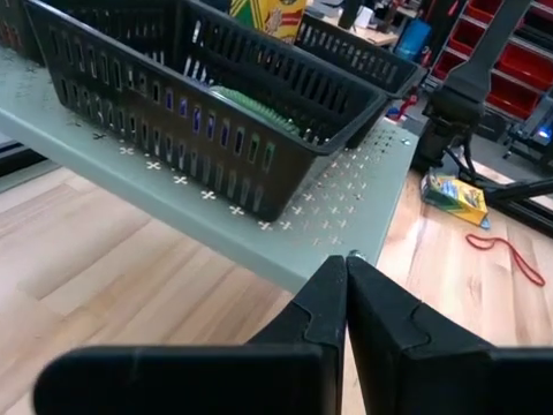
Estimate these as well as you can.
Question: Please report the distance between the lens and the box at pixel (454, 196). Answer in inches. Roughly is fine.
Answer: 23

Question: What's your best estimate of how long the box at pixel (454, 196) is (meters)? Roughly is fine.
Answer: 0.11

